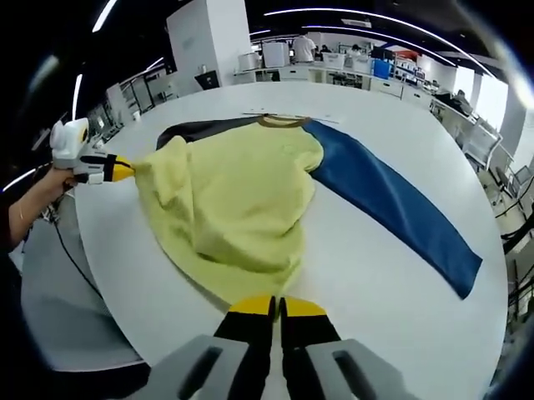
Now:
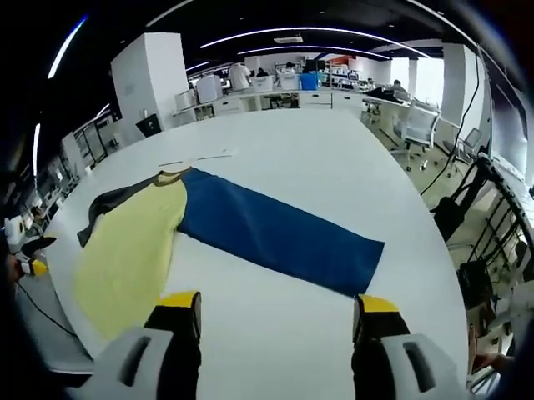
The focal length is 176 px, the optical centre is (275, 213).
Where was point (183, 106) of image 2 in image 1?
[247, 67]
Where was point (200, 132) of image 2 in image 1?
[281, 91]
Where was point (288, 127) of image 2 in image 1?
[381, 110]
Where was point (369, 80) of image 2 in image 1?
[433, 82]
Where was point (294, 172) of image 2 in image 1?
[407, 159]
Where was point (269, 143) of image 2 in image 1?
[372, 121]
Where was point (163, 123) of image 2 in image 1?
[222, 81]
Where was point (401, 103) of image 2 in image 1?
[467, 117]
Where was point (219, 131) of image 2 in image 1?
[305, 94]
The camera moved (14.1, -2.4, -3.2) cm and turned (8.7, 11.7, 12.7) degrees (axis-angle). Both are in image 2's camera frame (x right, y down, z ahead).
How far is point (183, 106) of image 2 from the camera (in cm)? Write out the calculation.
Match in image 1: (247, 67)
Lens distortion: too large to triangulate
Depth: about 191.0 cm
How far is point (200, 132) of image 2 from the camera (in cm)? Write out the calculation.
Match in image 1: (281, 91)
Lens distortion: too large to triangulate
Depth: about 72.3 cm
